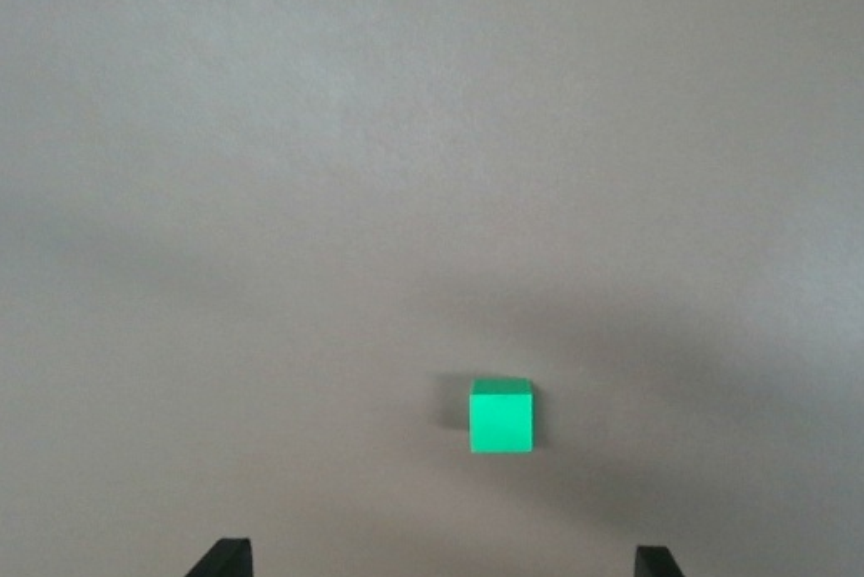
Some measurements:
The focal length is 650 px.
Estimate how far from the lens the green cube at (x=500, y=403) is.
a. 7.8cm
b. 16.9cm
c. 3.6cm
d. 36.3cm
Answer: d
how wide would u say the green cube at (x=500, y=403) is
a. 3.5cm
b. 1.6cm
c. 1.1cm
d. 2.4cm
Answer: a
